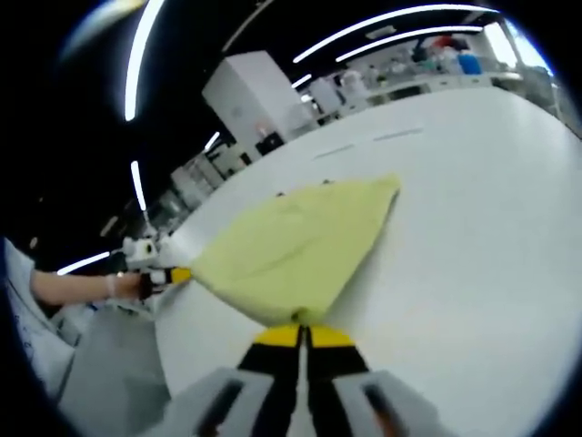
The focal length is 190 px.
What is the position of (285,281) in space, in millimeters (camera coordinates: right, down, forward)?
(-13, 41, 166)

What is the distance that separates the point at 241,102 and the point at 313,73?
414.2cm

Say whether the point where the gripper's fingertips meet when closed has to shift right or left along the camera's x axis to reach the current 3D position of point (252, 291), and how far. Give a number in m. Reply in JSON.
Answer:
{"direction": "left", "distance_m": 0.059}

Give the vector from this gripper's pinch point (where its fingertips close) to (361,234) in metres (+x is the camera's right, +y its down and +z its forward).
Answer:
(0.043, -0.056, 0.035)

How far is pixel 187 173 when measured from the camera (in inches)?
205.39

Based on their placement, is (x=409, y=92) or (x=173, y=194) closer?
(x=409, y=92)

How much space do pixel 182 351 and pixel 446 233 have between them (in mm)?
322

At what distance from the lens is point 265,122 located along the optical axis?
2.54 meters

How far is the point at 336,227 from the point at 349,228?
0.060 ft

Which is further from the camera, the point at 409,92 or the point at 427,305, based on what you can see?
the point at 409,92

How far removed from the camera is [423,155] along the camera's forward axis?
0.22m

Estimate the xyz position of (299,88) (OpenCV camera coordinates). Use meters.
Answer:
(0.001, -4.695, 4.802)

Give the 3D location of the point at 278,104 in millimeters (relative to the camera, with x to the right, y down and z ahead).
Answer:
(-332, -2085, 2508)

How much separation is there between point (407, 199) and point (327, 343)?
0.529 ft

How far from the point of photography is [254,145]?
2.97m

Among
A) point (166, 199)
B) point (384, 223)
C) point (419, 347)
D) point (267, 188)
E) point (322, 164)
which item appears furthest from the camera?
point (166, 199)

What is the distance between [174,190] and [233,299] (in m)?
6.34

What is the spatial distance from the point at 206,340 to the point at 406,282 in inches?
8.40

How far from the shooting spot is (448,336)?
72 mm

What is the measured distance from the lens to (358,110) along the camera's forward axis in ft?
6.07

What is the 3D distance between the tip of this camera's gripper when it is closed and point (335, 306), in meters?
0.02

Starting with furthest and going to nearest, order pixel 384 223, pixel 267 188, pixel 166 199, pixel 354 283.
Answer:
pixel 166 199, pixel 267 188, pixel 384 223, pixel 354 283

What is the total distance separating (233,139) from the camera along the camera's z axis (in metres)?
3.08

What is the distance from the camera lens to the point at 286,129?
2627mm

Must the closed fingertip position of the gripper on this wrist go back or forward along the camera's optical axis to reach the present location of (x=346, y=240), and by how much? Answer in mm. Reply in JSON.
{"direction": "forward", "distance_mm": 38}

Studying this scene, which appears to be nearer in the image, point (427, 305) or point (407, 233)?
point (427, 305)

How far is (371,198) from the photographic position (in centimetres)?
19.5
